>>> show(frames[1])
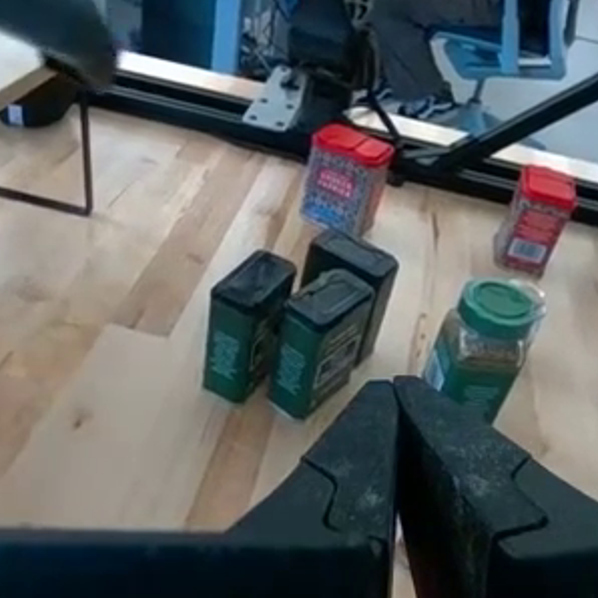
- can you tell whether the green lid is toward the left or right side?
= right
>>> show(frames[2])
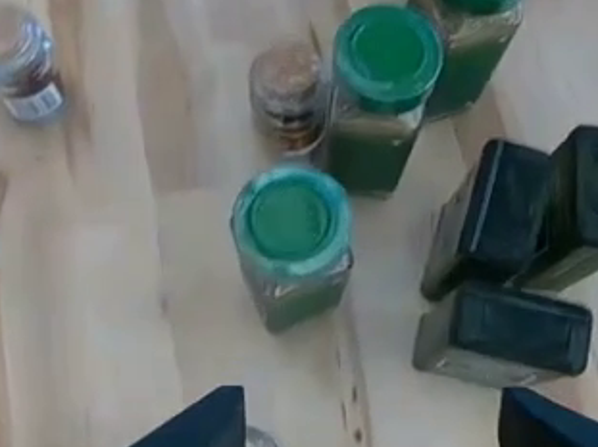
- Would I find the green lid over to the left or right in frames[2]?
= right
